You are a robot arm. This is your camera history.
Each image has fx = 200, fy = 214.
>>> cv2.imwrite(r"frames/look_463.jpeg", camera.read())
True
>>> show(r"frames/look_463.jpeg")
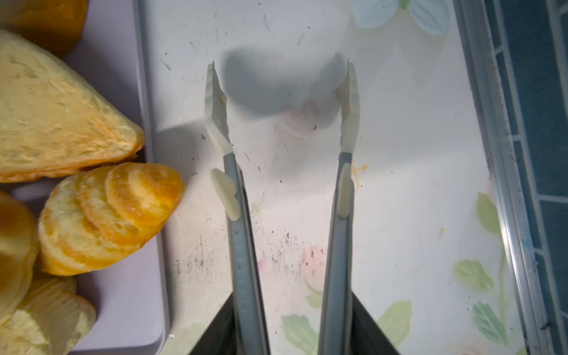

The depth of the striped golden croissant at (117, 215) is 13 cm.
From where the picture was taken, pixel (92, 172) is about 14 cm away.
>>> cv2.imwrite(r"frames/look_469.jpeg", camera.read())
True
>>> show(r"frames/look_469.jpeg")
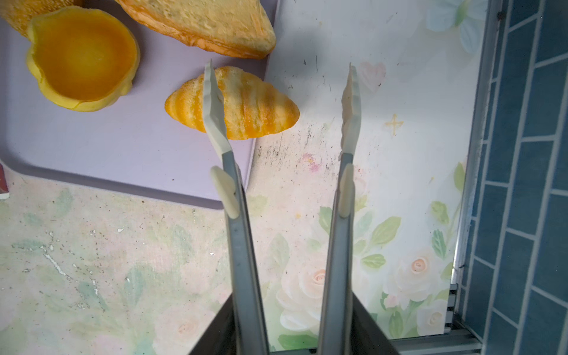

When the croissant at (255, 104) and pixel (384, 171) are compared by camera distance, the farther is pixel (384, 171).
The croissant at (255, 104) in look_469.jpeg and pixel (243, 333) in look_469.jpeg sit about 18 cm from each other.
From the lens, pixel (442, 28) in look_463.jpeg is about 18 cm away.
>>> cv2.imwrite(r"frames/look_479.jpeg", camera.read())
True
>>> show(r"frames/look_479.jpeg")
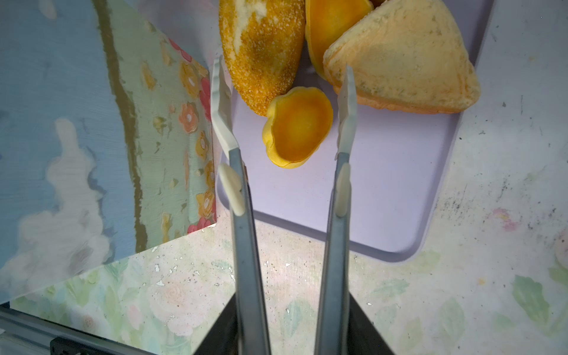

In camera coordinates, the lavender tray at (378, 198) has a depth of 24 cm.
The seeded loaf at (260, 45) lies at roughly 20 cm from the camera.
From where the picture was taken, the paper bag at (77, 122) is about 13 cm away.
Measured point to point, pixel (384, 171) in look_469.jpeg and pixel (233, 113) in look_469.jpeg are 21 cm apart.
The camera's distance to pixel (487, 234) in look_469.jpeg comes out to 34 cm.
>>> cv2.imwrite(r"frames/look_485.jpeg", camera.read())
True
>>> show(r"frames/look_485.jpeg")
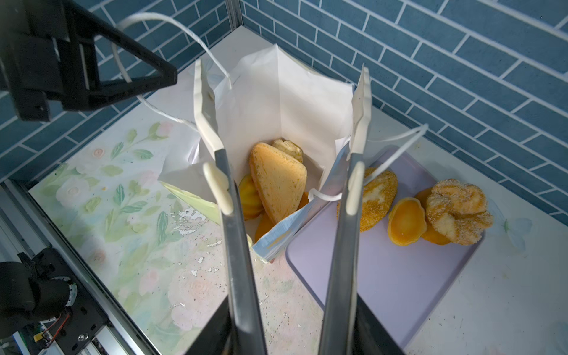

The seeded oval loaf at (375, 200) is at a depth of 40 cm.
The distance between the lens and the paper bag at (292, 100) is 29 cm.
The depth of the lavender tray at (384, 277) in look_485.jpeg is 41 cm.
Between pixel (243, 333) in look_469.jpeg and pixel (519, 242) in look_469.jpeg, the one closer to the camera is pixel (243, 333) in look_469.jpeg.
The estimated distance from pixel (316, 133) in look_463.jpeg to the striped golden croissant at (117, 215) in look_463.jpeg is 16 cm.
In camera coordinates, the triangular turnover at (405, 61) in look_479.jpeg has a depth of 19 cm.
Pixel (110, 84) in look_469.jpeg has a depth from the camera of 19 cm.
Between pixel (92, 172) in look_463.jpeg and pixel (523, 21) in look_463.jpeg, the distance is 40 cm.
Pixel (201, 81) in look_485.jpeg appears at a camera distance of 12 cm.
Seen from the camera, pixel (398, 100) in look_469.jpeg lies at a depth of 27 cm.
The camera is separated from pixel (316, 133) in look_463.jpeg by 18 cm.
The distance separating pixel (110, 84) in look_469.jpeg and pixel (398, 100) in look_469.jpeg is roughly 33 cm.
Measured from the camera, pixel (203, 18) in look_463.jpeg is 18 cm away.
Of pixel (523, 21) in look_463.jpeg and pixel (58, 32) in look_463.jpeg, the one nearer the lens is pixel (58, 32) in look_463.jpeg.
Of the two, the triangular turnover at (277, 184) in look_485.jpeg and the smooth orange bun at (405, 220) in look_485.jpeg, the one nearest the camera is the triangular turnover.
